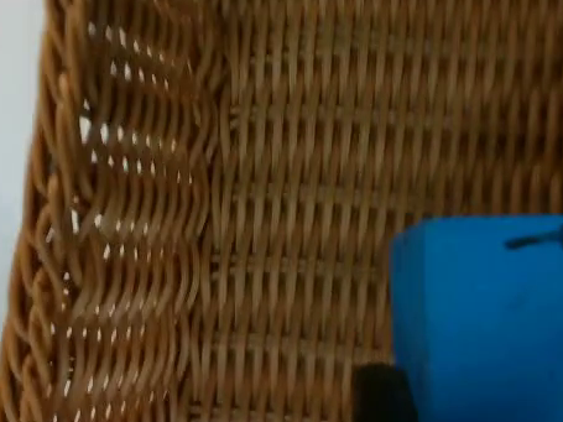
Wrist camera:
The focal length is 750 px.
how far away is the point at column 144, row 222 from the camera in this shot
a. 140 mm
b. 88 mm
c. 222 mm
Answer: c
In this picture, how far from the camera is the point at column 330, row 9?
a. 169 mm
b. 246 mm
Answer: b
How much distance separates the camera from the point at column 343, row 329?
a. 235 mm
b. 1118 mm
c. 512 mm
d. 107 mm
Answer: a
